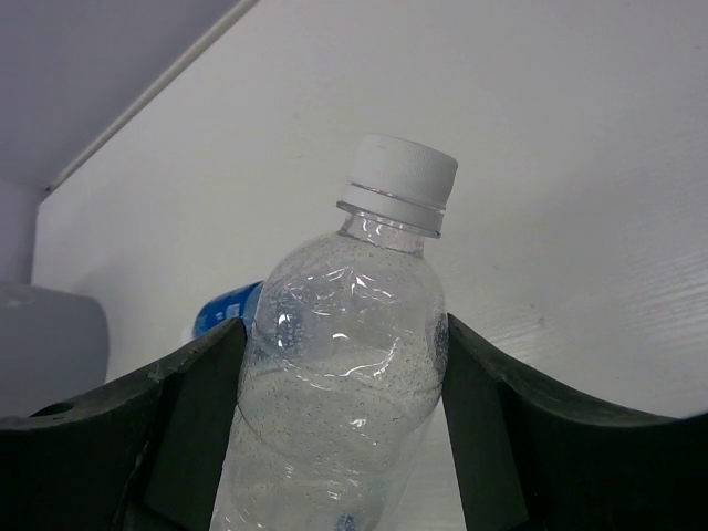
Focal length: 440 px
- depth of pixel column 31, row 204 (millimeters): 828
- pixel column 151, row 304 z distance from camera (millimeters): 509
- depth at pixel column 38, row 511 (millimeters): 57
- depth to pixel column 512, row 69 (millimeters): 308
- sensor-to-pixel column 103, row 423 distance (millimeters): 67
